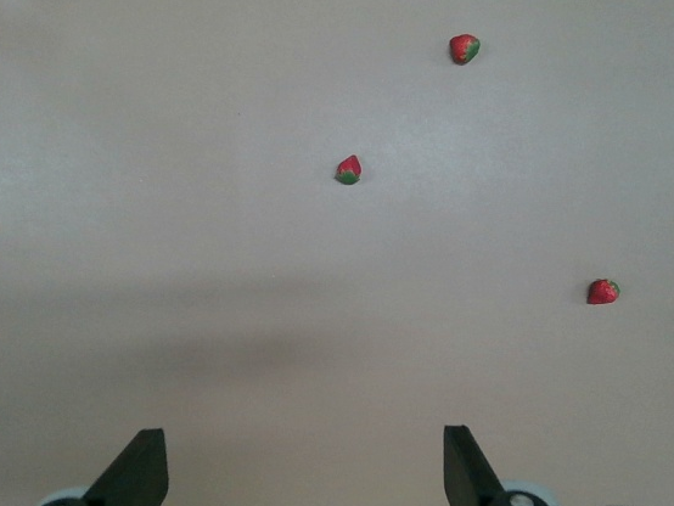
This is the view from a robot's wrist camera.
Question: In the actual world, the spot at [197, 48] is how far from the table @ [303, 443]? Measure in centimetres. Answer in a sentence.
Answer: A straight line from the spot at [197, 48] to the table @ [303, 443] would be 55.3 centimetres long.

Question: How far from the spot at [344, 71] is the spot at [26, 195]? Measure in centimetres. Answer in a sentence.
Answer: The segment joining the spot at [26, 195] and the spot at [344, 71] has a length of 45.9 centimetres.

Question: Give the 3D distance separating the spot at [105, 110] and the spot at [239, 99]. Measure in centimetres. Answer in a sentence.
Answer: The distance of the spot at [105, 110] from the spot at [239, 99] is about 17.8 centimetres.

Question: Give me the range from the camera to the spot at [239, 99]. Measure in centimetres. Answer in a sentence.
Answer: From the look of it, the spot at [239, 99] is 61.6 centimetres from the camera.

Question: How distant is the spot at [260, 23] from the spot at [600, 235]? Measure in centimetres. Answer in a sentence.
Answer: The direct distance between the spot at [600, 235] and the spot at [260, 23] works out to 52.8 centimetres.

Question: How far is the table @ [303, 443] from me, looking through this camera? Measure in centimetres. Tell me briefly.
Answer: The table @ [303, 443] appears at a camera distance of 66.1 centimetres.

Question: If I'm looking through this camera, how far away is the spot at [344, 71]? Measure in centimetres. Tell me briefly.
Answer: The spot at [344, 71] sits 61.3 centimetres from the camera.

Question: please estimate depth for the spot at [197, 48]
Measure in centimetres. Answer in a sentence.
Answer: The z-distance from the camera to the spot at [197, 48] is 61.0 centimetres.

